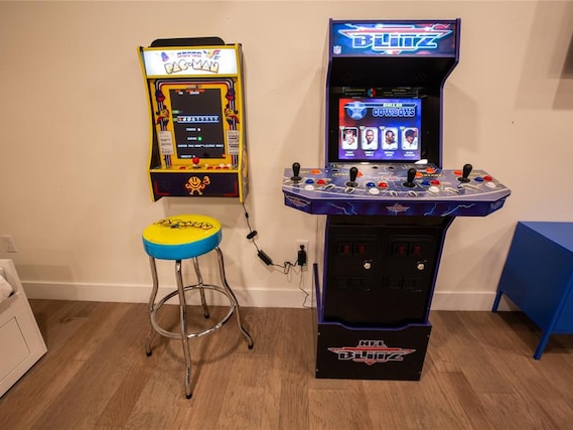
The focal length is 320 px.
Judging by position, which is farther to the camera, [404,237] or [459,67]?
[459,67]

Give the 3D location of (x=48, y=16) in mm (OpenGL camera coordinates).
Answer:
(-1240, 1036, -1661)

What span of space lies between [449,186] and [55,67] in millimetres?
2085

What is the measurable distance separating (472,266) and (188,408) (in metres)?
1.84

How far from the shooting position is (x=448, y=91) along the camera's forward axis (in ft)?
5.59

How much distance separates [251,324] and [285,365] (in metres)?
0.39

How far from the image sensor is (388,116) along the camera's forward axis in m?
1.46

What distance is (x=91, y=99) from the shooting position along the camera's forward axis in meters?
1.79

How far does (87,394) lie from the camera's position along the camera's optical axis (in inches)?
61.3

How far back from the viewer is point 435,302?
216cm

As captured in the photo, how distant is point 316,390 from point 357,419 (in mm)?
230

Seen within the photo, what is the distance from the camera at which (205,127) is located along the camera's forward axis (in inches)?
64.1

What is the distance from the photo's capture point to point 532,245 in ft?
5.90

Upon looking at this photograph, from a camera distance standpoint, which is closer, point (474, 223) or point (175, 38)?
point (175, 38)

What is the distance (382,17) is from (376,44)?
0.45m

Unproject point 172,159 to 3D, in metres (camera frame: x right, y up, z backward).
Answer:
(-0.60, 0.29, -1.68)

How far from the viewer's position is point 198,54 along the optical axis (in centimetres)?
149

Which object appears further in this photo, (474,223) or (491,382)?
(474,223)

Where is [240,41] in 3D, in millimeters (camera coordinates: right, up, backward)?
(-239, 895, -1649)

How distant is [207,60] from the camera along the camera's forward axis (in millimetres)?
1499

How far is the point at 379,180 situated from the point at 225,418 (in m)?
1.25
